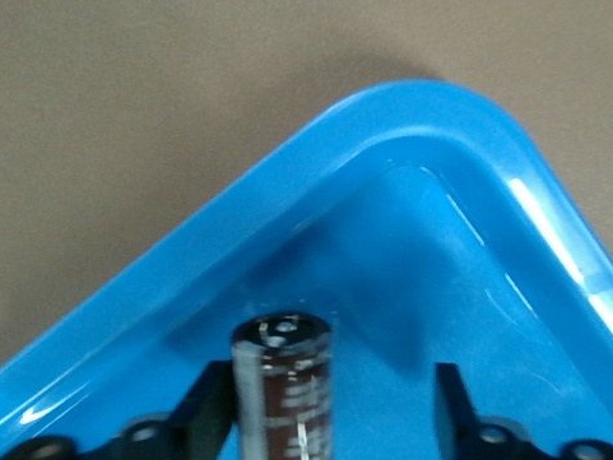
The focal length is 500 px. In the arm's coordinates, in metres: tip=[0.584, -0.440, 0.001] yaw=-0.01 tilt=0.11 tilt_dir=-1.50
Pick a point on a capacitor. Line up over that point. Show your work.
Capacitor: pixel (281, 349)
Going straight down, the gripper lands at: (332, 401)
Gap right in the image ≈ -0.011 m
Gap up in the image ≈ 0.031 m
Image right, in the arm's axes = (cos(yaw), sin(yaw)) = (cos(-0.01), sin(-0.01)) = (1.000, -0.010)
Image up, in the arm's axes = (-sin(yaw), cos(yaw)) = (0.010, 1.000)
Move = gap right * image right + gap up * image up = -0.011 * (1.000, -0.010) + 0.031 * (0.010, 1.000) = (-0.011, 0.031) m
Target = tip + move = (0.584, -0.440) + (-0.011, 0.031) = (0.573, -0.409) m
Distance to move = sqrt((-0.011)^2 + 0.031^2) = 0.033 m
Lined up already (within 0.02 m)? 0.033 >= 0.02, so no
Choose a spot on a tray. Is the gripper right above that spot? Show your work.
Tray: pixel (412, 221)
Going straight down, the gripper lands at: (332, 401)
Gap right in the image ≈ 0.026 m
Gap up in the image ≈ 0.060 m
Image right, in the arm's axes = (cos(yaw), sin(yaw)) = (cos(-0.01), sin(-0.01)) = (1.000, -0.010)
Image up, in the arm's axes = (-sin(yaw), cos(yaw)) = (0.010, 1.000)
Move = gap right * image right + gap up * image up = 0.026 * (1.000, -0.010) + 0.060 * (0.010, 1.000) = (0.027, 0.060) m
Target = tip + move = (0.584, -0.440) + (0.027, 0.060) = (0.611, -0.380) m
Distance to move = sqrt(0.027^2 + 0.060^2) = 0.066 m
Lined up (within 0.02 m)? 0.066 >= 0.02, so no
